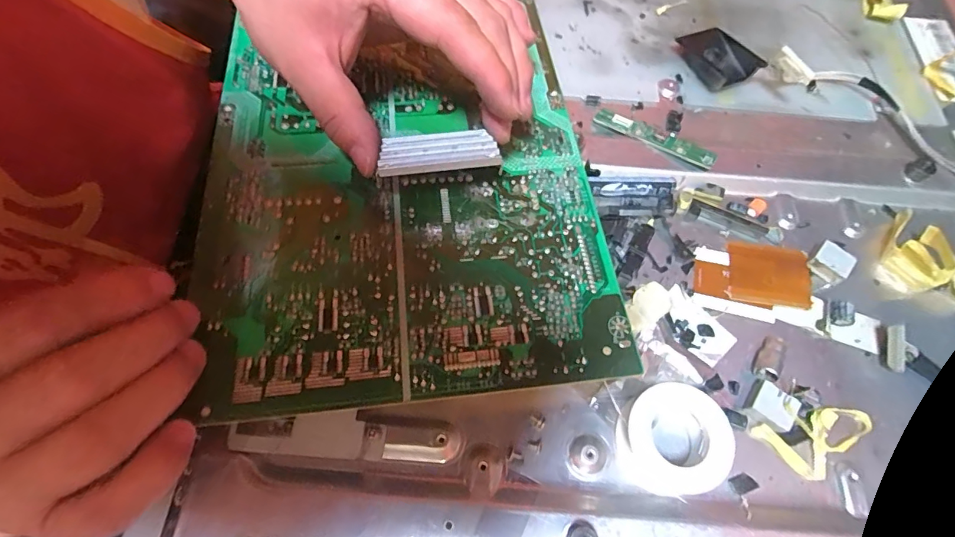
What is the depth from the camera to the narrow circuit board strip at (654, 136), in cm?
27.7
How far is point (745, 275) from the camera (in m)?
0.244
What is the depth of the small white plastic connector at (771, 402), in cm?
21.5
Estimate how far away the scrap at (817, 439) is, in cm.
21.2
